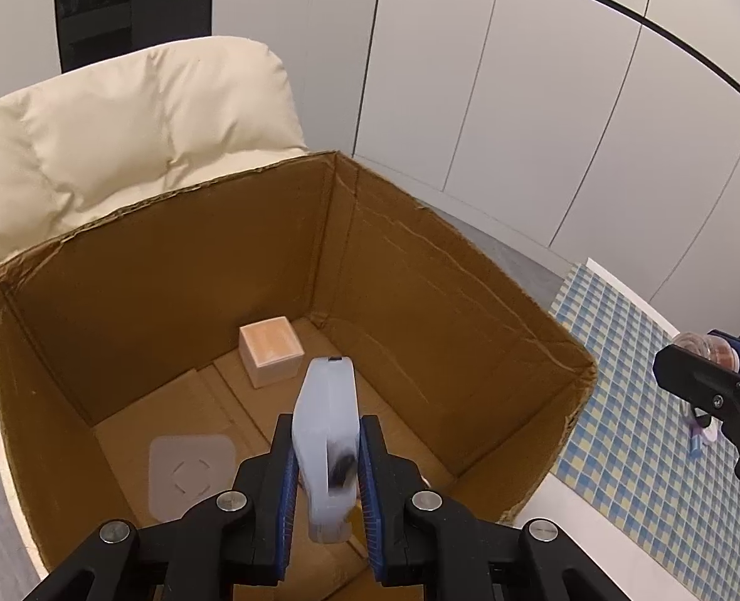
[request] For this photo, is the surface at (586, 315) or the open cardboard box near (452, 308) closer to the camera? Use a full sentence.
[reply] Of the open cardboard box near (452, 308) and the surface at (586, 315), the one nearer the lens is the open cardboard box near (452, 308).
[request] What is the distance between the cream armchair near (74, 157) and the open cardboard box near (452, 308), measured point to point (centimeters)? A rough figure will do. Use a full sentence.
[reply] The vector from the cream armchair near (74, 157) to the open cardboard box near (452, 308) has a length of 41 centimetres.
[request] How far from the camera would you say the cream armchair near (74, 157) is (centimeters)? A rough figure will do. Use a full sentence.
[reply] The cream armchair near (74, 157) appears at a camera distance of 31 centimetres.
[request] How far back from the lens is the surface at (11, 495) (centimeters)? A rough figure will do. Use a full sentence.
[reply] The surface at (11, 495) lies at roughly 15 centimetres from the camera.
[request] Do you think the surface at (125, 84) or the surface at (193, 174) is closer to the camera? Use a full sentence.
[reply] Of the two, the surface at (125, 84) and the surface at (193, 174), the one nearest the camera is the surface at (125, 84).
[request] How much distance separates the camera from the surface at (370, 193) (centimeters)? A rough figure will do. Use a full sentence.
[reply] In camera coordinates, the surface at (370, 193) has a depth of 32 centimetres.
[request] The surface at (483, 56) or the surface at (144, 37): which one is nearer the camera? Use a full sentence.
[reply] Checking the surface at (483, 56) against the surface at (144, 37), the one with less depth is the surface at (144, 37).
